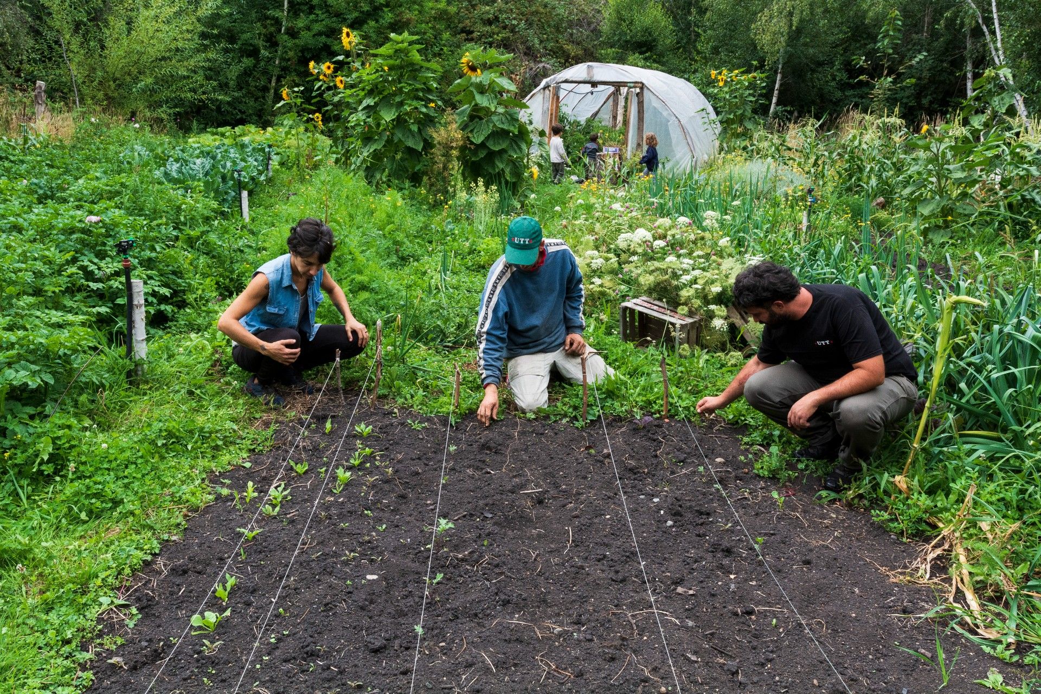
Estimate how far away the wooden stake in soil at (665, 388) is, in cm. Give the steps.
Edge pixels: (663, 357), (666, 420)
Physical size ≈ 35.6 cm
Size in pixels = √((666 − 663)² + (420 − 357)²) = 63 px
Focal length ≈ 750 px
Depth = focal length × physical size ÷ size in pixels = 750 × 35.6 ÷ 63 = 423.8 cm
